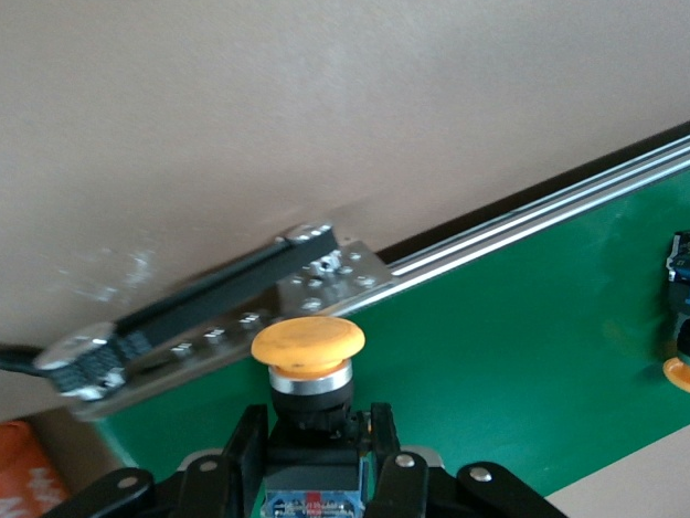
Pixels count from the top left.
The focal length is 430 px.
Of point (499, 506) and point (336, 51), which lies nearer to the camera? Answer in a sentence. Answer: Point (499, 506) is in front.
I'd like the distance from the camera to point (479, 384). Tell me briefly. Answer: 19.4 centimetres, roughly.
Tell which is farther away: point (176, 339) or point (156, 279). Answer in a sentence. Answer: Point (156, 279) is further.
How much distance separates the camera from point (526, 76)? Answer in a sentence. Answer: I'd estimate 23.2 centimetres.
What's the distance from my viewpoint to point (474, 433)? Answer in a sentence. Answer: Its depth is about 20.2 centimetres.
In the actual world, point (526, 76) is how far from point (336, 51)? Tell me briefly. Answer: About 10.5 centimetres.
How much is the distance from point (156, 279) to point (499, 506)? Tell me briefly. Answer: 18.7 centimetres or so.
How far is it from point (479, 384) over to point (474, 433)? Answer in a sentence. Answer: I get 2.6 centimetres.
